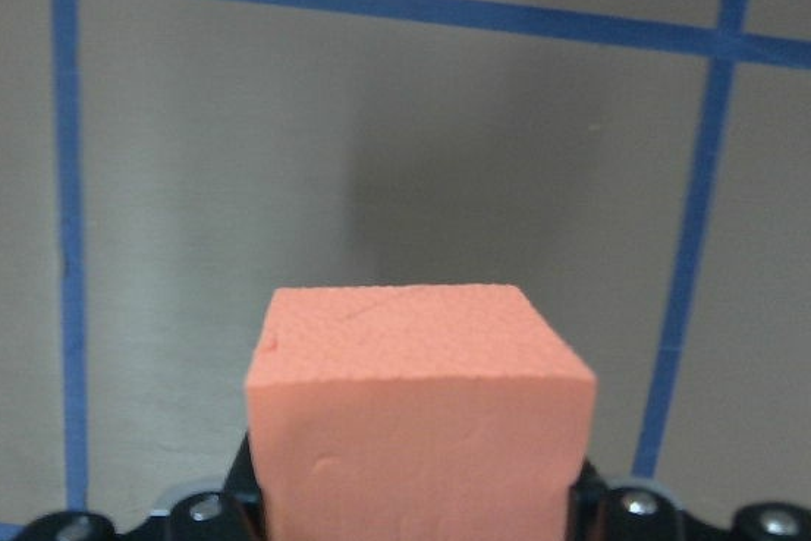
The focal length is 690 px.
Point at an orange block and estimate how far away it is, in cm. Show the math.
Location: (421, 415)
Endpoints: (252, 456), (582, 456)
Span in pixels = 582 - 252 = 330 px
True span ≈ 5.5 cm
Distance from the camera = focal length · true span / span in pixels = 690 · 5.5 / 330 = 11.5 cm
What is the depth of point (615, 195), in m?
0.263
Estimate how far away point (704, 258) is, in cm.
26.8
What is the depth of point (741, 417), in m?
0.284
